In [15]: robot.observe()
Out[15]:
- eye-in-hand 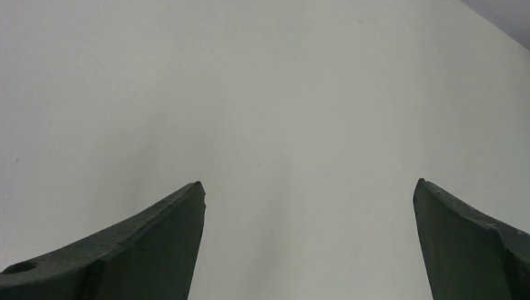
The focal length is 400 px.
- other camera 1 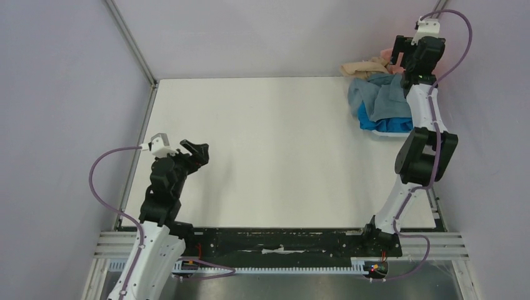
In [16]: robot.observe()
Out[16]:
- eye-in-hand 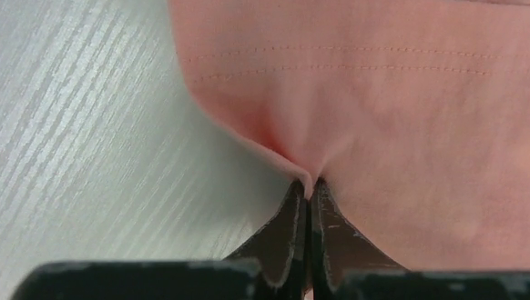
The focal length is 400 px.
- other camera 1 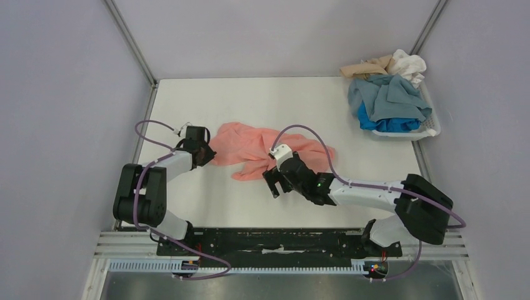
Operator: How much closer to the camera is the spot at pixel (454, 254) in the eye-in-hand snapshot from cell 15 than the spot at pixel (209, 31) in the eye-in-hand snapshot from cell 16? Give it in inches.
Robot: 0.9
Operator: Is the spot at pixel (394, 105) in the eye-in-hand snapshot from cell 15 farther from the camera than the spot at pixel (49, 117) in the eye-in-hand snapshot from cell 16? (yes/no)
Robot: yes
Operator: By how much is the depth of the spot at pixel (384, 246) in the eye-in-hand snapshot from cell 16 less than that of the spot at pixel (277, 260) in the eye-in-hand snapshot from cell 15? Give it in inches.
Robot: 7.0
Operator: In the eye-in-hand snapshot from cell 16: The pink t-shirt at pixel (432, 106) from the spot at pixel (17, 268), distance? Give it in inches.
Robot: 6.1
